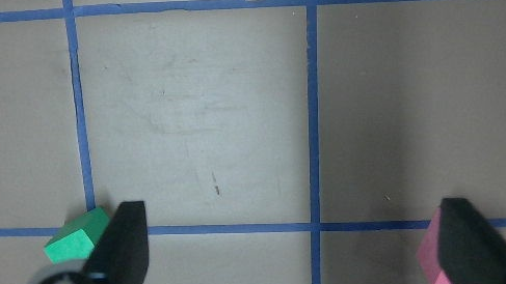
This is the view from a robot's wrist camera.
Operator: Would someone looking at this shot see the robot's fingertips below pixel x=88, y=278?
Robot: no
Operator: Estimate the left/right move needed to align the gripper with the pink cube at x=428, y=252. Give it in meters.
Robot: 0.16 to the right
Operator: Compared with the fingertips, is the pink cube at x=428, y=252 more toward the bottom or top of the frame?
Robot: bottom
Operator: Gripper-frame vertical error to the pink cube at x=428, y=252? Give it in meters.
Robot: 0.19 down
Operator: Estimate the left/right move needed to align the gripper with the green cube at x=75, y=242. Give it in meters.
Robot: 0.20 to the left
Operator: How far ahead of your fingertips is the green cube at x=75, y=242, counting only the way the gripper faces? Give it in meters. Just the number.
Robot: 0.30
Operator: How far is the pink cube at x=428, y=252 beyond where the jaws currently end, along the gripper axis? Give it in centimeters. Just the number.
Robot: 31
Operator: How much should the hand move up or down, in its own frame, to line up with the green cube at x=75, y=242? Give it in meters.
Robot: 0.18 down
